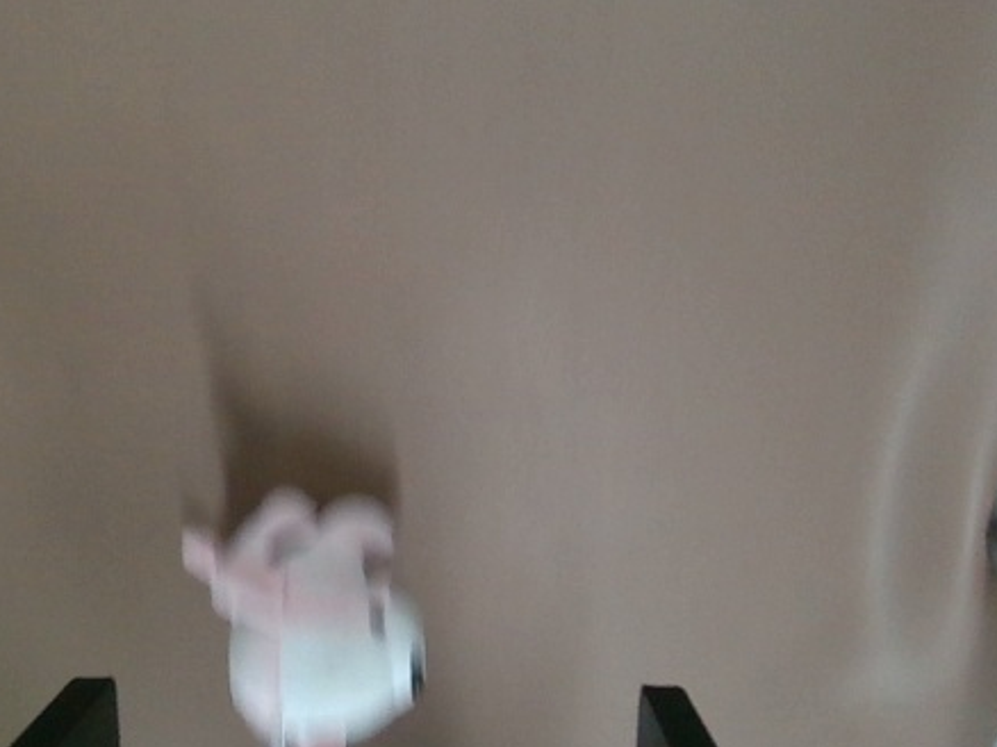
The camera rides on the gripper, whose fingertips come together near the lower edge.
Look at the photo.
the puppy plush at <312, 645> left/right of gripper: left
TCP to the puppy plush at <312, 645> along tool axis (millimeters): 314
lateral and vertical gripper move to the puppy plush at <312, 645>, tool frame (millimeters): left 57, then down 98
